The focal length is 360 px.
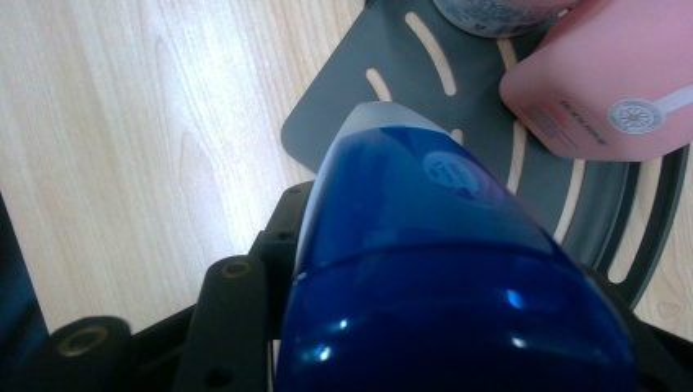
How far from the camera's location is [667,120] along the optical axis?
0.430ft

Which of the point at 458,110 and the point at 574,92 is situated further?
the point at 458,110

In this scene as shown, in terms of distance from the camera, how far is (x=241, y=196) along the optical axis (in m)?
0.227

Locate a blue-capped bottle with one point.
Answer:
[425, 245]

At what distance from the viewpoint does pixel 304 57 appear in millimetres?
218

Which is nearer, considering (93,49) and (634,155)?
(634,155)

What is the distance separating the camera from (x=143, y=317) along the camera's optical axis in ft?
0.773

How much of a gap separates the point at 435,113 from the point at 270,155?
10.7 centimetres

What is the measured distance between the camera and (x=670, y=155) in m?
0.192

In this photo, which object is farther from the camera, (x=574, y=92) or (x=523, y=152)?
(x=523, y=152)

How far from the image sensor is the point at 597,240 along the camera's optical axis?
0.229 m

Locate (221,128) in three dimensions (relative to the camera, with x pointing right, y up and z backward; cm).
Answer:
(-7.8, 4.2, -22.2)

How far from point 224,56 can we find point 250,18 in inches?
1.09

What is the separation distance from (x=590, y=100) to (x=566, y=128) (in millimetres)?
32

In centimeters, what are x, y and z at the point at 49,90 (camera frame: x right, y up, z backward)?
(-18.4, 6.5, -21.9)

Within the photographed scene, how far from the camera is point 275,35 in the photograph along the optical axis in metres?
0.217

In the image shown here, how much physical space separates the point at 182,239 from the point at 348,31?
0.168m

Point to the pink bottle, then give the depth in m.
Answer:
[607,84], 0.137 m

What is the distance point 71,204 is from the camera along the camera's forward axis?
0.746 ft
